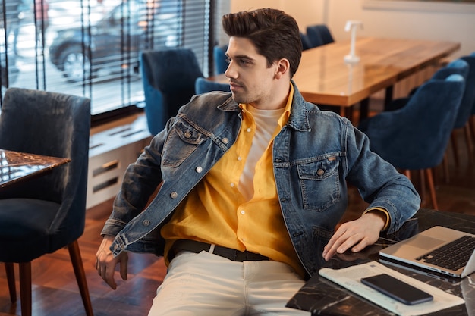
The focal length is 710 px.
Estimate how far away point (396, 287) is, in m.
1.340
